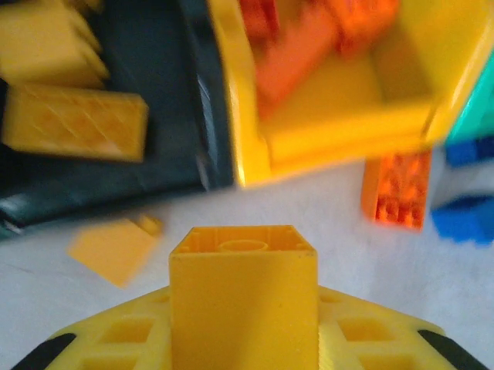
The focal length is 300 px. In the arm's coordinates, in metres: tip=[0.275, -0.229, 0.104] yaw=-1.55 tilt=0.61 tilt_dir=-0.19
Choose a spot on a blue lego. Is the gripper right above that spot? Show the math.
Blue lego: pixel (464, 220)
Spot straight below the gripper: (245, 300)
Gap right in the picture ≈ 0.138 m
Gap up in the picture ≈ 0.025 m
Picture right, in the arm's axes = (cos(yaw), sin(yaw)) = (cos(-1.55), sin(-1.55)) = (0.021, -1.000)
Picture up, in the arm's axes = (-sin(yaw), cos(yaw)) = (1.000, 0.021)
Move = gap right * picture right + gap up * picture up = 0.138 * (0.021, -1.000) + 0.025 * (1.000, 0.021) = (0.028, -0.137) m
Target = tip + move = (0.275, -0.229) + (0.028, -0.137) = (0.303, -0.366) m
Length of the move = sqrt(0.028^2 + (-0.137)^2) = 0.140 m
Lined up (within 0.02 m)? 0.140 >= 0.02, so no
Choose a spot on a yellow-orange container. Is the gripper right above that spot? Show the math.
Yellow-orange container: pixel (405, 105)
Spot straight below the gripper: (245, 300)
Gap right in the picture ≈ 0.089 m
Gap up in the picture ≈ 0.082 m
Picture right, in the arm's axes = (cos(yaw), sin(yaw)) = (cos(-1.55), sin(-1.55)) = (0.021, -1.000)
Picture up, in the arm's axes = (-sin(yaw), cos(yaw)) = (1.000, 0.021)
Move = gap right * picture right + gap up * picture up = 0.089 * (0.021, -1.000) + 0.082 * (1.000, 0.021) = (0.084, -0.087) m
Target = tip + move = (0.275, -0.229) + (0.084, -0.087) = (0.359, -0.316) m
Length of the move = sqrt(0.084^2 + (-0.087)^2) = 0.121 m
Lined up (within 0.02 m)? 0.121 >= 0.02, so no
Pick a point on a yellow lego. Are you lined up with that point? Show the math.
Yellow lego: pixel (59, 121)
Spot straight below the gripper: (245, 300)
Gap right in the picture ≈ -0.085 m
Gap up in the picture ≈ 0.077 m
Picture right, in the arm's axes = (cos(yaw), sin(yaw)) = (cos(-1.55), sin(-1.55)) = (0.021, -1.000)
Picture up, in the arm's axes = (-sin(yaw), cos(yaw)) = (1.000, 0.021)
Move = gap right * picture right + gap up * picture up = -0.085 * (0.021, -1.000) + 0.077 * (1.000, 0.021) = (0.075, 0.087) m
Target = tip + move = (0.275, -0.229) + (0.075, 0.087) = (0.350, -0.142) m
Length of the move = sqrt(0.075^2 + 0.087^2) = 0.115 m
Lined up (within 0.02 m)? 0.115 >= 0.02, so no
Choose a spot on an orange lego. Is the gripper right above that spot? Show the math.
Orange lego: pixel (395, 179)
Spot straight below the gripper: (245, 300)
Gap right in the picture ≈ 0.098 m
Gap up in the picture ≈ 0.049 m
Picture right, in the arm's axes = (cos(yaw), sin(yaw)) = (cos(-1.55), sin(-1.55)) = (0.021, -1.000)
Picture up, in the arm's axes = (-sin(yaw), cos(yaw)) = (1.000, 0.021)
Move = gap right * picture right + gap up * picture up = 0.098 * (0.021, -1.000) + 0.049 * (1.000, 0.021) = (0.051, -0.097) m
Target = tip + move = (0.275, -0.229) + (0.051, -0.097) = (0.326, -0.326) m
Length of the move = sqrt(0.051^2 + (-0.097)^2) = 0.110 m
Lined up (within 0.02 m)? 0.110 >= 0.02, so no
